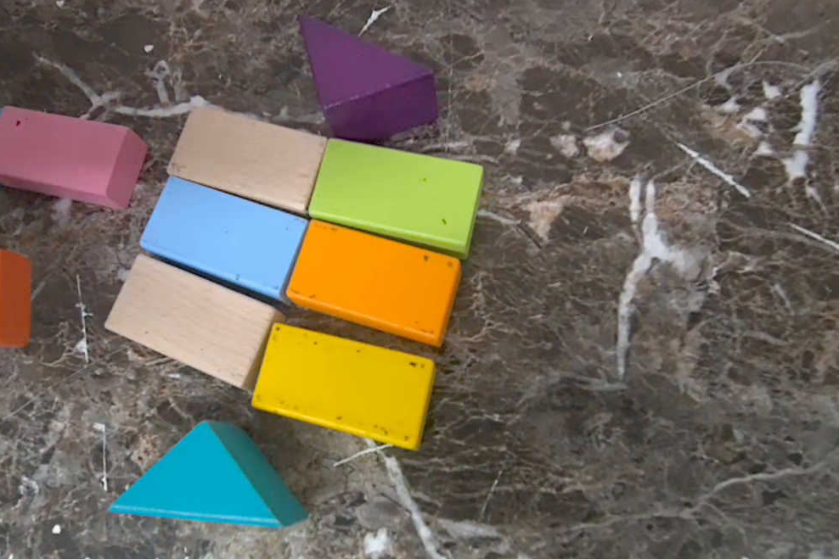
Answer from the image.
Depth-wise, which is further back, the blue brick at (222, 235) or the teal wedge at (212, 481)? blue brick
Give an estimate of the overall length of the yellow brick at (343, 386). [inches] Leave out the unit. 2.4
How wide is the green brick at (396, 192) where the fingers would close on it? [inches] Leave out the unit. 1.2
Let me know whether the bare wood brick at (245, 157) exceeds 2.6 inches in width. no
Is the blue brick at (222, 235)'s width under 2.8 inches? yes
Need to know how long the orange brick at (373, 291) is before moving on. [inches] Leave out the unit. 2.3
